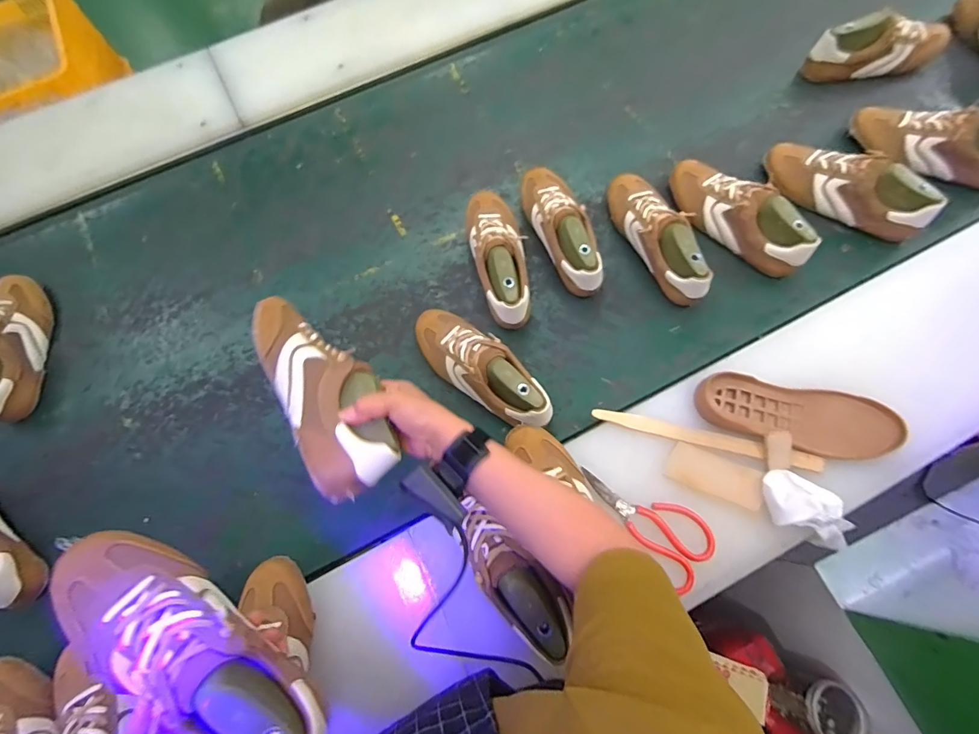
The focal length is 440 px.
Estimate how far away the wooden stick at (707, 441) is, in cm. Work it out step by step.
Edges: (591, 413), (825, 465)
True size across the line of sight ≈ 32.6 cm
Size in pixels = √((825 − 591)² + (465 − 413)²) = 240 px
Distance from the camera = focal length × true size / size in pixels = 440 × 32.6 / 240 = 59.8 cm
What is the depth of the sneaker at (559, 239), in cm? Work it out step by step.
Edges: (529, 169), (598, 291)
True size across the line of sight ≈ 23.9 cm
Size in pixels = √((598 − 529)² + (291 − 169)²) = 140 px
Distance from the camera = focal length × true size / size in pixels = 440 × 23.9 / 140 = 75.1 cm
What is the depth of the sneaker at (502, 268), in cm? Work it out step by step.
Edges: (480, 190), (519, 328)
True size across the line of sight ≈ 24.0 cm
Size in pixels = √((519 − 480)² + (328 − 190)²) = 143 px
Distance from the camera = focal length × true size / size in pixels = 440 × 24.0 / 143 = 73.8 cm
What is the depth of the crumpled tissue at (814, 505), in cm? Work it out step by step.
Edges: (762, 480), (854, 527)
True size across the line of sight ≈ 13.0 cm
Size in pixels = √((854 − 762)² + (527 − 480)²) = 103 px
Distance from the camera = focal length × true size / size in pixels = 440 × 13.0 / 103 = 55.5 cm
